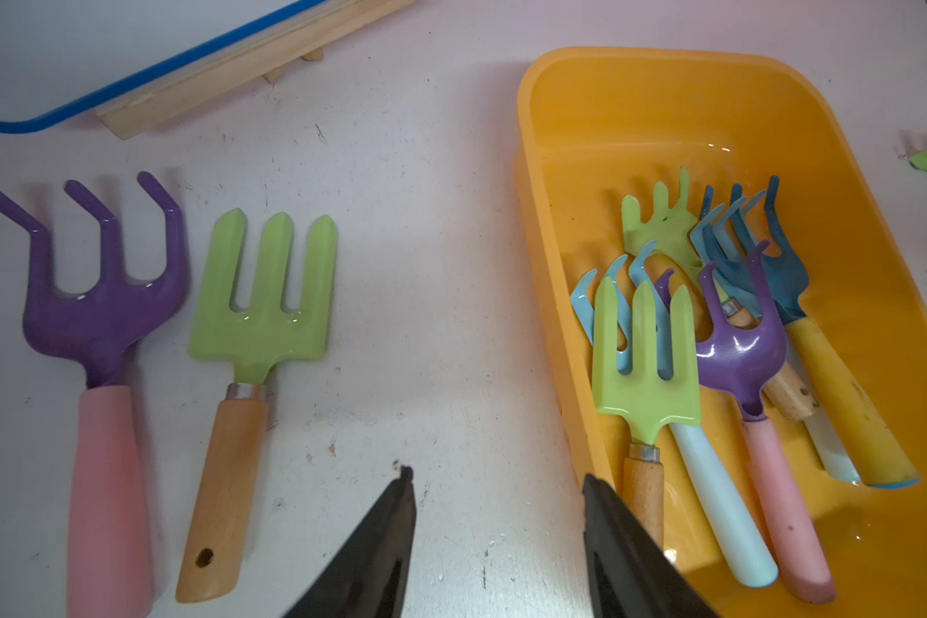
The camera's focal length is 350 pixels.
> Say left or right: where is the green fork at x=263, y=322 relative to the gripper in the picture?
left
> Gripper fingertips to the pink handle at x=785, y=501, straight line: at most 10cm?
No.
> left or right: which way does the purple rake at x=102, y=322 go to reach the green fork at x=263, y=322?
right
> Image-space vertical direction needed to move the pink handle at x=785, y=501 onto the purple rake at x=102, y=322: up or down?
up
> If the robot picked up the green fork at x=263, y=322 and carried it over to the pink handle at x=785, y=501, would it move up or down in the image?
down
